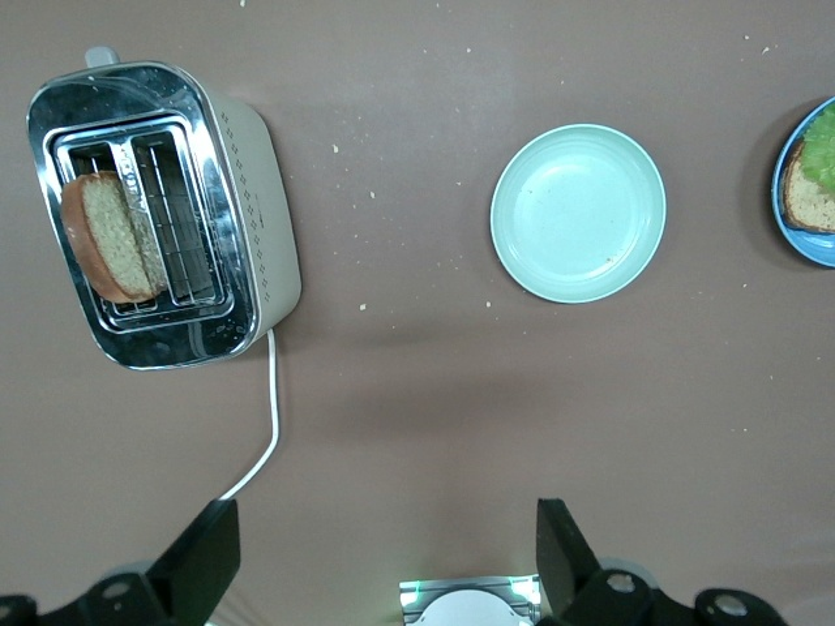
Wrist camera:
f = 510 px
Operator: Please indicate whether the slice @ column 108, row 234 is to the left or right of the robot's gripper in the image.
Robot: left
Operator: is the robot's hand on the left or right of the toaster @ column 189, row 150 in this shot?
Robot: right
